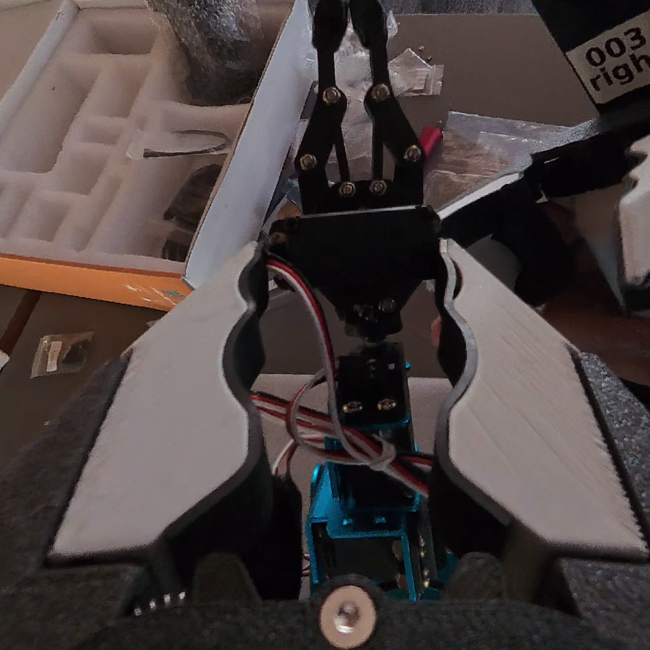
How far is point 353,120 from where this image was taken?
0.500 metres

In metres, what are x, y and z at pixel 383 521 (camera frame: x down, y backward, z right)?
(0.065, -0.172, 0.021)

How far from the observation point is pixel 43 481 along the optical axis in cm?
7.3

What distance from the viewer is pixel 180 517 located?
2.67 inches

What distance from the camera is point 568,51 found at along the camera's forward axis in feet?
0.678

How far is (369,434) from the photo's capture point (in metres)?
0.160

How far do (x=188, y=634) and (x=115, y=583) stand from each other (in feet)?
0.045

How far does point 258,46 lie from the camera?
1.655ft

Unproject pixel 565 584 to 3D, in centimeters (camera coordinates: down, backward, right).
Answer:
(3.1, -6.0, 2.9)

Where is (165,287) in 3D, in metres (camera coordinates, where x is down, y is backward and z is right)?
(-0.032, -0.410, -0.126)

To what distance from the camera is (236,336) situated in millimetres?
98

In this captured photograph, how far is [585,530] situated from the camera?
0.209ft

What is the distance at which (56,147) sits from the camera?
0.541 meters
